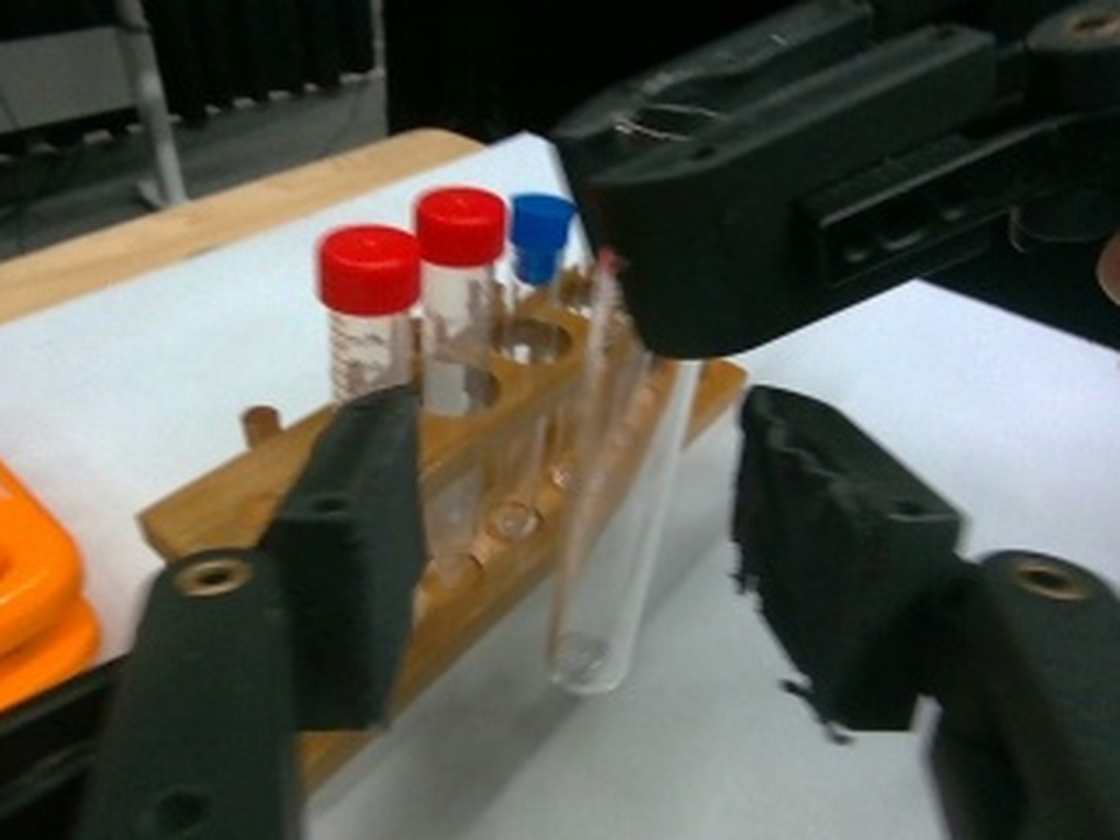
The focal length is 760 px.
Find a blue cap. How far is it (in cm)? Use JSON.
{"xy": [544, 211], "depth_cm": 18.8}
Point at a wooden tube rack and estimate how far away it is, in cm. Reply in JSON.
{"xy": [215, 516], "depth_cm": 15.3}
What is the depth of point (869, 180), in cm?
7.7
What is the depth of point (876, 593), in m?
0.07
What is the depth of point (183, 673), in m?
0.06
